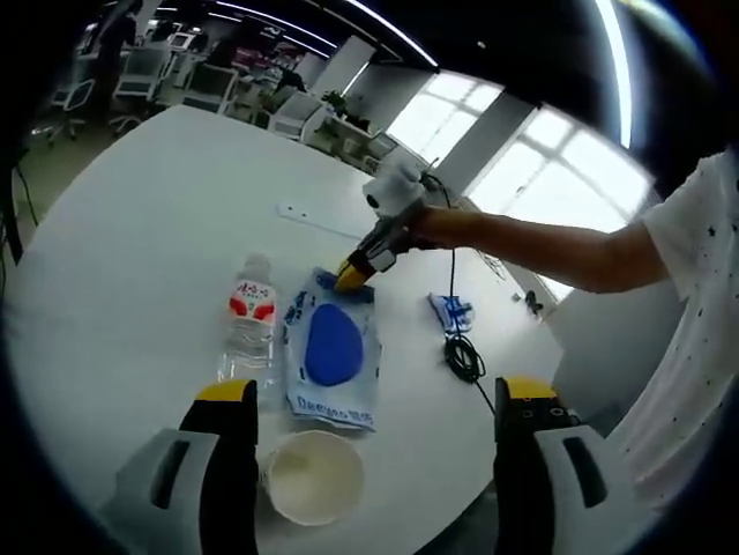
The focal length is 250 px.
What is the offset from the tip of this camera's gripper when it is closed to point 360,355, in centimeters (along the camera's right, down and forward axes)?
(-1.8, 5.4, 17.8)

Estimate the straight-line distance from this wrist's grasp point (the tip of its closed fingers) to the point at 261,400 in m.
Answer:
0.150

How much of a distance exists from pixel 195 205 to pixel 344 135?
3.427m

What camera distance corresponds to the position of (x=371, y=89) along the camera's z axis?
15.700ft

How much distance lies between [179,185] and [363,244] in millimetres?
352

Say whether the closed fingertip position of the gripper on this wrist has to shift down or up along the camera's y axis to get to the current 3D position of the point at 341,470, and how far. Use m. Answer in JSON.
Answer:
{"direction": "down", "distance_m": 0.096}

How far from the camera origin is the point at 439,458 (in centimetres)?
25.5

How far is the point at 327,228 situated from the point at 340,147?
3118 millimetres

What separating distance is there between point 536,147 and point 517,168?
38.9cm

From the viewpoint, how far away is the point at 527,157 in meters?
2.226

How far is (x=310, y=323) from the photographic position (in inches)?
11.49

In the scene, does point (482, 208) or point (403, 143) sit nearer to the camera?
point (482, 208)

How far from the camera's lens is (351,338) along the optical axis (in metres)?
0.312

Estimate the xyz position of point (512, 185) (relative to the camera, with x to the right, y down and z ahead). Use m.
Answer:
(1.572, -1.034, 2.367)

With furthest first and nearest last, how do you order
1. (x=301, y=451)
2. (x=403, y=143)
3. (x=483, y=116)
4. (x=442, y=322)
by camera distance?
(x=403, y=143) → (x=483, y=116) → (x=442, y=322) → (x=301, y=451)

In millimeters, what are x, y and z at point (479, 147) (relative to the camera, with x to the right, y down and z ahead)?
(1344, -1657, 2647)

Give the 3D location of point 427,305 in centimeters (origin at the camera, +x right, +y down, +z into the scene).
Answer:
(11.6, 7.0, 53.7)

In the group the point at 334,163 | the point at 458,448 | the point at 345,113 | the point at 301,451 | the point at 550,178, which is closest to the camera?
the point at 301,451

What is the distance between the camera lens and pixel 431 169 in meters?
3.215

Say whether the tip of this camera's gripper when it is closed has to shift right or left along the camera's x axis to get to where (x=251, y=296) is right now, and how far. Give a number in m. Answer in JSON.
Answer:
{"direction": "left", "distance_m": 0.118}

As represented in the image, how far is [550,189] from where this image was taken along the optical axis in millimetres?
2012

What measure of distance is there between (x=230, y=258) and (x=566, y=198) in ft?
9.195

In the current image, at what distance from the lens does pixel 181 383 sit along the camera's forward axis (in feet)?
0.497

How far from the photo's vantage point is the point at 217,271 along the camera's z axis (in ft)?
0.866

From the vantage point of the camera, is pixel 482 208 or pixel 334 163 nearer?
pixel 334 163

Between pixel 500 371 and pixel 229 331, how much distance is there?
602 millimetres

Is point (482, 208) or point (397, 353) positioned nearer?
point (397, 353)
